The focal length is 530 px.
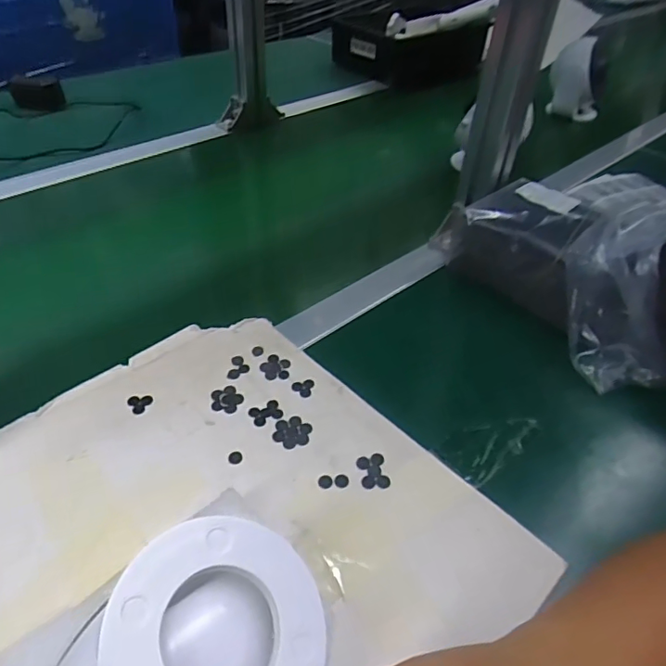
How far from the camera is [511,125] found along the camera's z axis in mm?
542

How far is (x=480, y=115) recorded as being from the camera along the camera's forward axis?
0.551m

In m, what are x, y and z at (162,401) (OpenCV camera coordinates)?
(-0.138, 0.055, 0.425)

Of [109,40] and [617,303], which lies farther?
[109,40]

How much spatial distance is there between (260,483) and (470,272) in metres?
0.329

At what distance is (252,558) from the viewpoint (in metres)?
0.220

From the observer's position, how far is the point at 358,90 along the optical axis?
1006mm

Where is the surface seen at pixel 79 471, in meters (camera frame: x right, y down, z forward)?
(-0.180, 0.098, 0.373)

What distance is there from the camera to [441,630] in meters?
0.311

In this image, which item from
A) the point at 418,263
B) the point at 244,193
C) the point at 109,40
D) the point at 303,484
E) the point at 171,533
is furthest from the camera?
the point at 109,40

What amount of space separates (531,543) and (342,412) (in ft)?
0.540

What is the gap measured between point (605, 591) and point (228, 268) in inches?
36.36

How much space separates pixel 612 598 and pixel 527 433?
0.179 meters

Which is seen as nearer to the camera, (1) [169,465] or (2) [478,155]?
(1) [169,465]

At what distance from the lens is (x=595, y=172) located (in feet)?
2.589

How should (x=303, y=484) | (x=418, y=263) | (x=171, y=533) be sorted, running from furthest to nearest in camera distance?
(x=418, y=263), (x=303, y=484), (x=171, y=533)

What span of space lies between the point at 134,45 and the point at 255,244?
563 millimetres

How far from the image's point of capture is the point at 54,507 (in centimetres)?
35.2

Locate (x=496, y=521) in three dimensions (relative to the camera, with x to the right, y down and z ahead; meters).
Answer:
(0.114, 0.131, 0.365)

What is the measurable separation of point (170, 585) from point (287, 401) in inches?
9.40

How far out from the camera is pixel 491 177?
0.576m

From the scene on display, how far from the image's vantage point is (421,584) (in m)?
0.332

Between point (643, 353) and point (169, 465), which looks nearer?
point (169, 465)
